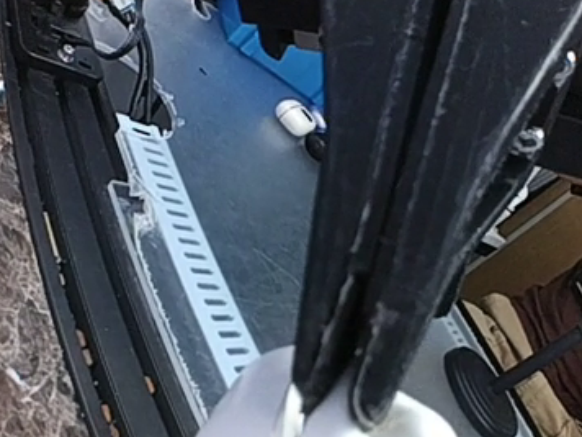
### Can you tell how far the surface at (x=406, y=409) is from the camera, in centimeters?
The camera is separated from the surface at (x=406, y=409) by 7.7cm.

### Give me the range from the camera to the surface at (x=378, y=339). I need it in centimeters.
In camera coordinates, the surface at (x=378, y=339) has a depth of 6.6cm.

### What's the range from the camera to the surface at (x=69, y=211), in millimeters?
The camera is separated from the surface at (x=69, y=211) by 280mm.

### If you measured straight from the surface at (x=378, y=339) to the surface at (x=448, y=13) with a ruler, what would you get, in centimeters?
The surface at (x=378, y=339) and the surface at (x=448, y=13) sit about 4.3cm from each other.

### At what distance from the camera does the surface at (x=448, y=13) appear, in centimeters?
The surface at (x=448, y=13) sits 7.0cm from the camera.

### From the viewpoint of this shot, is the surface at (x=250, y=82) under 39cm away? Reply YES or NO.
NO

